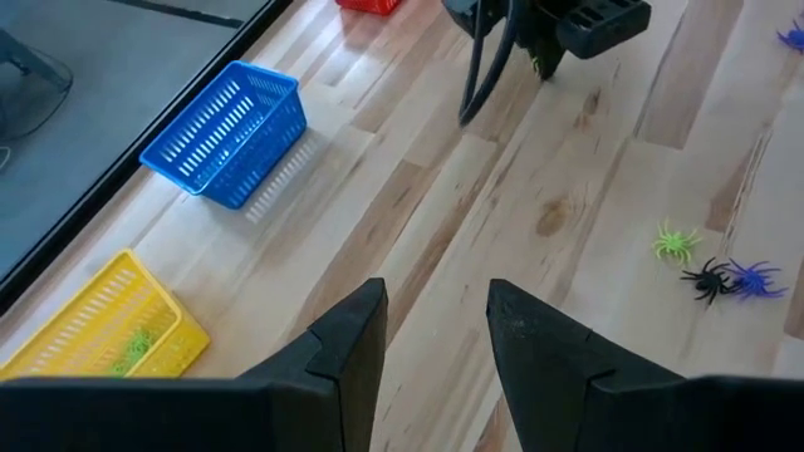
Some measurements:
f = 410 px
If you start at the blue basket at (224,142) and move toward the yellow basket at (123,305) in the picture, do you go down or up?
down

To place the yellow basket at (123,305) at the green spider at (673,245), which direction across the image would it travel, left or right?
right

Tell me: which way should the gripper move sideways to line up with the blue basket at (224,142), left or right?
left

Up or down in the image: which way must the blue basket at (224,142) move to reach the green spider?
down

